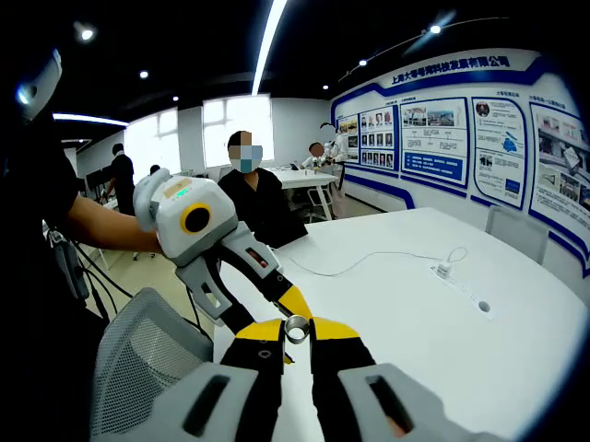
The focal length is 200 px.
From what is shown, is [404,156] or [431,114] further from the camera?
[404,156]

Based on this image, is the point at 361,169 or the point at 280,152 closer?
the point at 361,169

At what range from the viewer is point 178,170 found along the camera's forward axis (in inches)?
152.08

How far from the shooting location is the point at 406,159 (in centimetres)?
240.7

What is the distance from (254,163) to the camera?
769 mm

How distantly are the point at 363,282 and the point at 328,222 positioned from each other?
43.2 cm

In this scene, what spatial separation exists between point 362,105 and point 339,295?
3783mm

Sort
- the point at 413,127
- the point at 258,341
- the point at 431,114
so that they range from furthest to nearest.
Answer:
the point at 413,127, the point at 431,114, the point at 258,341

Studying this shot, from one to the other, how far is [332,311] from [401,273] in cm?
23.6

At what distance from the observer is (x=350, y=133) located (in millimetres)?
3705

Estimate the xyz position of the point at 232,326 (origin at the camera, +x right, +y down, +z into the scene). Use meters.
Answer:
(-0.056, 0.083, 0.143)

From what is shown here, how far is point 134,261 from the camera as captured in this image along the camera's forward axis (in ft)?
6.424

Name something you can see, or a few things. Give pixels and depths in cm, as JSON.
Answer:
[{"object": "spring", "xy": [295, 328], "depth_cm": 11.4}]

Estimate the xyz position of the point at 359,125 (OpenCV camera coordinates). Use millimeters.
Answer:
(1210, -2018, 3313)

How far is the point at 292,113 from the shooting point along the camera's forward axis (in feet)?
13.760

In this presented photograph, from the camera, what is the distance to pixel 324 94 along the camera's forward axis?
4127 millimetres

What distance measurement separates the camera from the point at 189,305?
1.370 meters

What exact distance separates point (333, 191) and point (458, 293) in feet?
8.151
